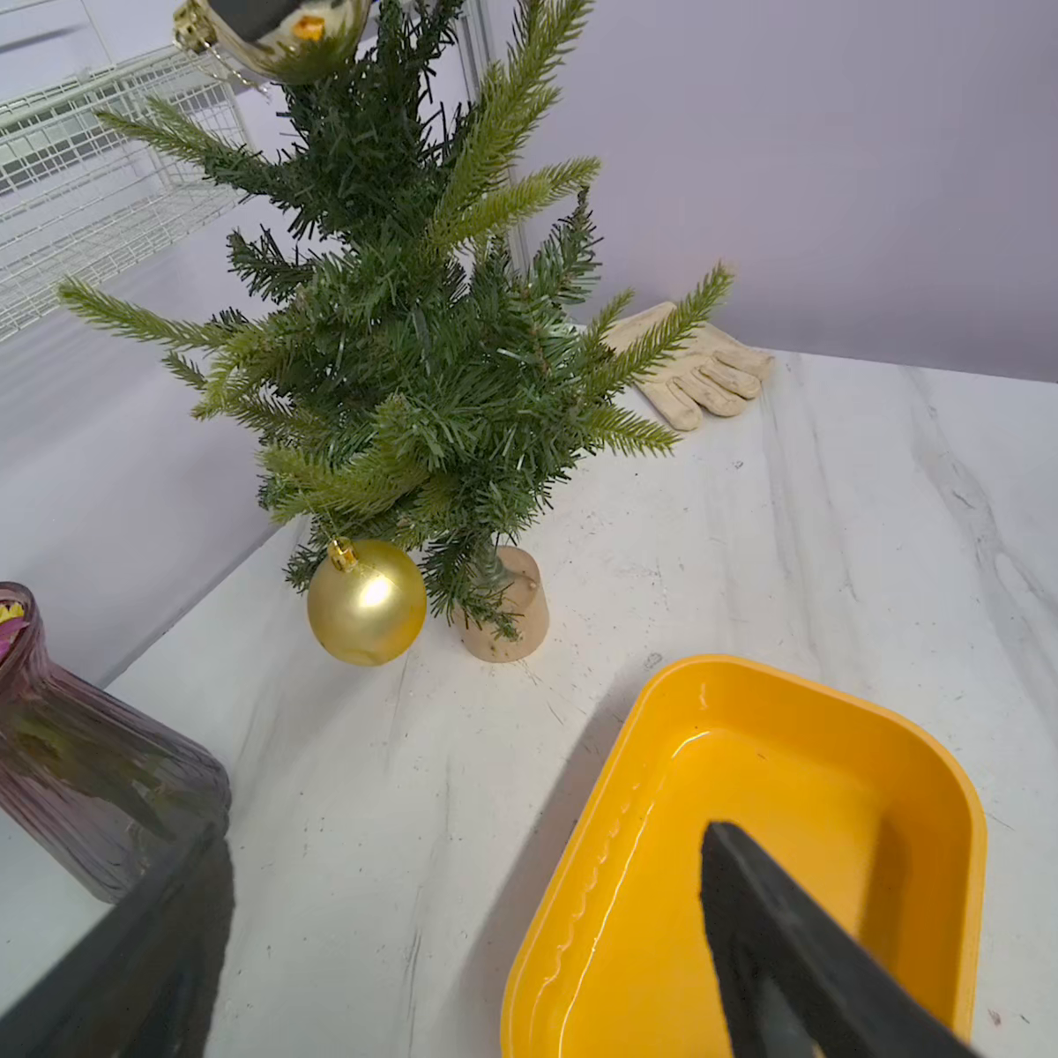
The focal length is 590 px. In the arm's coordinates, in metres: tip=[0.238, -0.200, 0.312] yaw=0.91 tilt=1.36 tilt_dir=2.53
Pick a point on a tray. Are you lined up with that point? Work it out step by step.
Tray: at (748, 747)
Where the gripper would land if it went straight down: below the image
Error right in the image: about 0.111 m
Error up in the image: about 0.166 m
Image right, in the arm's axes = (cos(yaw), sin(yaw)) = (cos(0.91), sin(0.91)) = (0.614, 0.790)
Image up, in the arm's axes = (-sin(yaw), cos(yaw)) = (-0.790, 0.614)
Move = error right * image right + error up * image up = 0.111 * (0.614, 0.790) + 0.166 * (-0.790, 0.614) = (-0.063, 0.190) m
Target = tip + move = (0.238, -0.200) + (-0.063, 0.190) = (0.175, -0.010) m
Length of the move = sqrt((-0.063)^2 + 0.190^2) = 0.200 m
Lined up (within 0.02 m)? 0.200 >= 0.02, so no
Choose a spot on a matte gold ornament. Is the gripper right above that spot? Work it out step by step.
Matte gold ornament: at (366, 604)
Where the gripper would land if it went straight down: below the image
Error right in the image: about -0.070 m
Error up in the image: about 0.143 m
Image right, in the arm's axes = (cos(yaw), sin(yaw)) = (cos(0.91), sin(0.91)) = (0.614, 0.790)
Image up, in the arm's axes = (-sin(yaw), cos(yaw)) = (-0.790, 0.614)
Move = error right * image right + error up * image up = -0.070 * (0.614, 0.790) + 0.143 * (-0.790, 0.614) = (-0.156, 0.033) m
Target = tip + move = (0.238, -0.200) + (-0.156, 0.033) = (0.082, -0.167) m
Length of the move = sqrt((-0.156)^2 + 0.033^2) = 0.159 m
Lined up (within 0.02 m)? 0.159 >= 0.02, so no
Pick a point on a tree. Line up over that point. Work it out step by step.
Tree: at (401, 443)
Where the gripper would land if it went straight down: below the image
Error right in the image: about -0.043 m
Error up in the image: about 0.191 m
Image right, in the arm's axes = (cos(yaw), sin(yaw)) = (cos(0.91), sin(0.91)) = (0.614, 0.790)
Image up, in the arm's axes = (-sin(yaw), cos(yaw)) = (-0.790, 0.614)
Move = error right * image right + error up * image up = -0.043 * (0.614, 0.790) + 0.191 * (-0.790, 0.614) = (-0.177, 0.083) m
Target = tip + move = (0.238, -0.200) + (-0.177, 0.083) = (0.061, -0.117) m
Length of the move = sqrt((-0.177)^2 + 0.083^2) = 0.195 m
Lined up already (within 0.02 m)? 0.195 >= 0.02, so no
